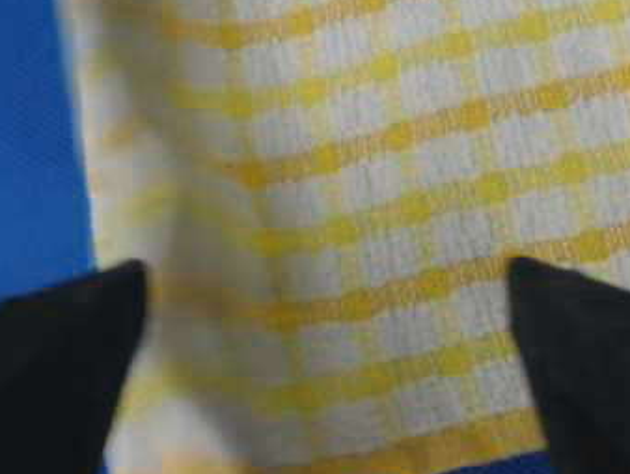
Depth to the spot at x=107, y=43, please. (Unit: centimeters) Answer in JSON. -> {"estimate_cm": 21.7}
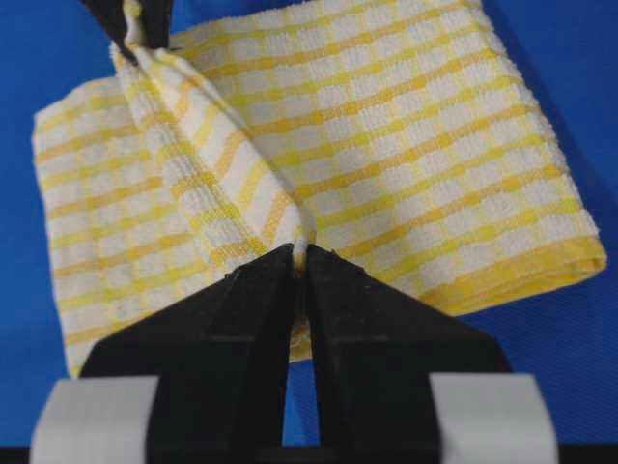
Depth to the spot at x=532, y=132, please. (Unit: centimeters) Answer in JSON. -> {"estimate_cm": 21.6}
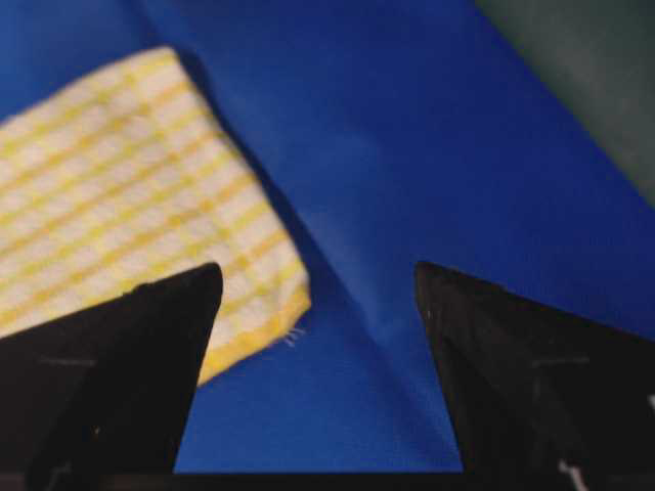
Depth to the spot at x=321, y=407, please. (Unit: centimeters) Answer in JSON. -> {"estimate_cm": 23.3}
